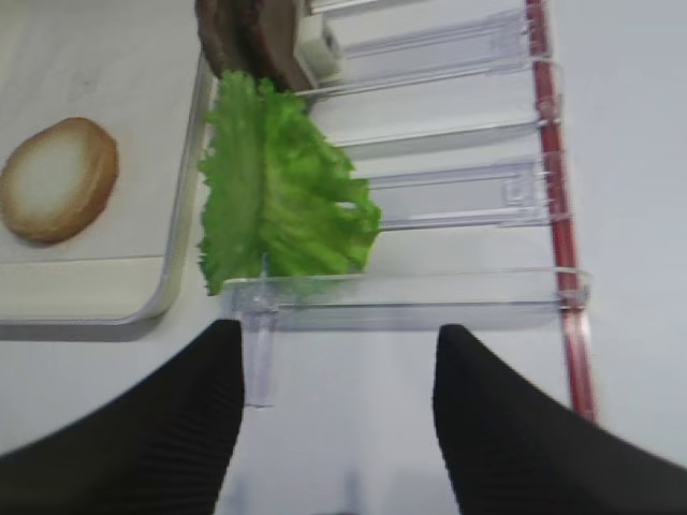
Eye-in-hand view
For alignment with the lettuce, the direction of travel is left.
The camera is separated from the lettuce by 0.265 m.
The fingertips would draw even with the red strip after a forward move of 0.117 m.
